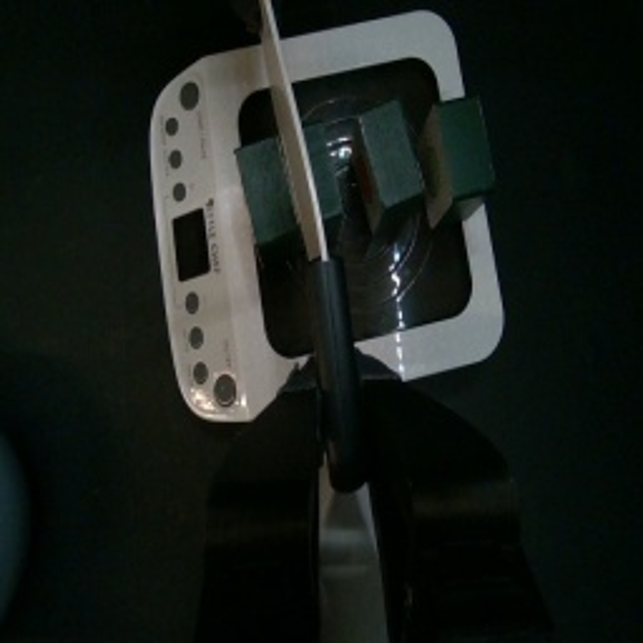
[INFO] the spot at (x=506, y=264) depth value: 23.3 centimeters.
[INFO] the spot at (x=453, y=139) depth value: 19.0 centimeters.
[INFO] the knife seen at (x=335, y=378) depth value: 11.3 centimeters.
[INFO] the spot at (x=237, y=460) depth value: 8.1 centimeters.
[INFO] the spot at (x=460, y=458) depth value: 8.3 centimeters.
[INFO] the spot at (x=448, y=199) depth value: 19.4 centimeters.
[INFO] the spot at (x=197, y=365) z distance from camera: 21.2 centimeters.
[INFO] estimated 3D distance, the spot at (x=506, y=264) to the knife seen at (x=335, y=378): 16.4 centimeters.
